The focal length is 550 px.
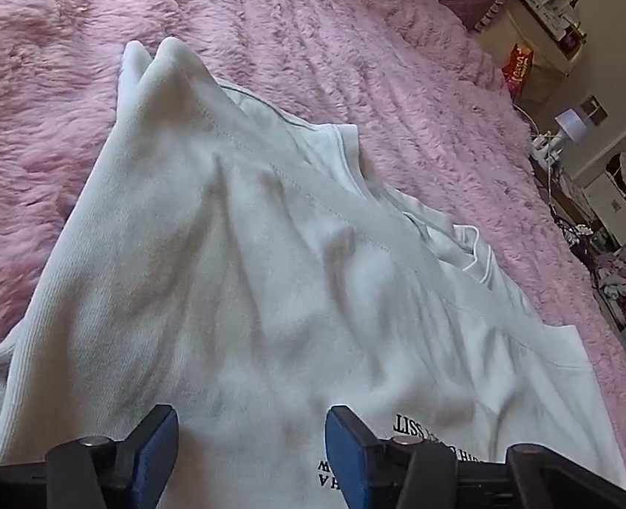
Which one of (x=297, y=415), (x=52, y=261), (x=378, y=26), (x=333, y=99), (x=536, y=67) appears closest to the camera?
(x=52, y=261)

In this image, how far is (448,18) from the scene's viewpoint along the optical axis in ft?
4.992

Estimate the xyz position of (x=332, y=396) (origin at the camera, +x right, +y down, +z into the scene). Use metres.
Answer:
(0.008, 0.054, 0.207)

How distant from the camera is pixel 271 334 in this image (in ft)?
0.681

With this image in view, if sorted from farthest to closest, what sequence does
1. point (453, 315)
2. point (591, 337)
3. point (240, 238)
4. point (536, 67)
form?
point (536, 67), point (591, 337), point (453, 315), point (240, 238)

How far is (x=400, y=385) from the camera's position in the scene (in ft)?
0.771

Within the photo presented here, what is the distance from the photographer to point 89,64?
9.96 inches

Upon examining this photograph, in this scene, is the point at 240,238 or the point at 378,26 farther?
the point at 378,26

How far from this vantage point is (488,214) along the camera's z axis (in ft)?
1.996

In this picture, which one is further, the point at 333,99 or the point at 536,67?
the point at 536,67

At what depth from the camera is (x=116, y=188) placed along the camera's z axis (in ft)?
0.591

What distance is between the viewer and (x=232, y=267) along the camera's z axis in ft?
0.694

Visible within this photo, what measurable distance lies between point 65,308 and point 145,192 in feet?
0.207

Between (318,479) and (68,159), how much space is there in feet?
0.493

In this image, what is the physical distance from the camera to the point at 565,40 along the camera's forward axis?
1909 mm

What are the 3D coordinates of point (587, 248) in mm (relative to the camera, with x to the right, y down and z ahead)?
(773, -25, 1409)

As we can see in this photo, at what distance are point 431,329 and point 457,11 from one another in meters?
1.749

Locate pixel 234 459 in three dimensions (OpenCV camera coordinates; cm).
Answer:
(-2.4, 6.4, 16.3)

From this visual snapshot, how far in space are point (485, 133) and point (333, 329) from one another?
1.024m

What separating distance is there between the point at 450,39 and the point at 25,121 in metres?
1.424

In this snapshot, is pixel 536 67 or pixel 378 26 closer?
pixel 378 26

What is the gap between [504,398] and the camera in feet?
1.053

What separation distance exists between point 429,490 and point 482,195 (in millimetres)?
614
